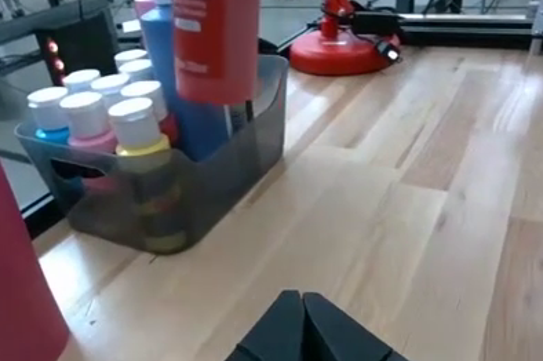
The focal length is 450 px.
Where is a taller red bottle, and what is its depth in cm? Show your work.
Pixel: (215, 13)
Opposite edges: (175, 47), (257, 47)
Size in pixels = 257 - 175 = 82 px
Actual size ≈ 4.8 cm
Distance from the camera = focal length × actual size / size in pixels = 450 × 4.8 / 82 = 26.3 cm
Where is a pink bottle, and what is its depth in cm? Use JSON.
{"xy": [141, 88], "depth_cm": 29.2}
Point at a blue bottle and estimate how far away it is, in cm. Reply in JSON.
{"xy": [203, 123], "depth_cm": 31.6}
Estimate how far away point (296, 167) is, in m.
0.397
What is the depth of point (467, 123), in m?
0.431
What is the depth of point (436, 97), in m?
0.491
